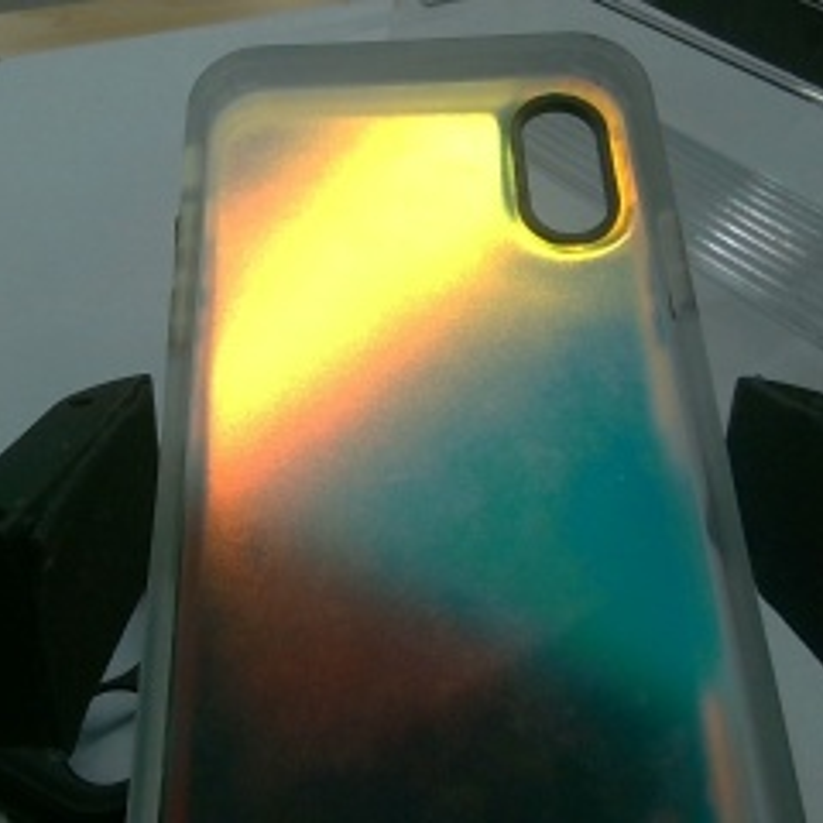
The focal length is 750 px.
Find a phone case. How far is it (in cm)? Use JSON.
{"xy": [457, 639], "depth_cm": 7.6}
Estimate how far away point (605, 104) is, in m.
0.099
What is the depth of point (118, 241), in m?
0.260
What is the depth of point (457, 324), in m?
0.089
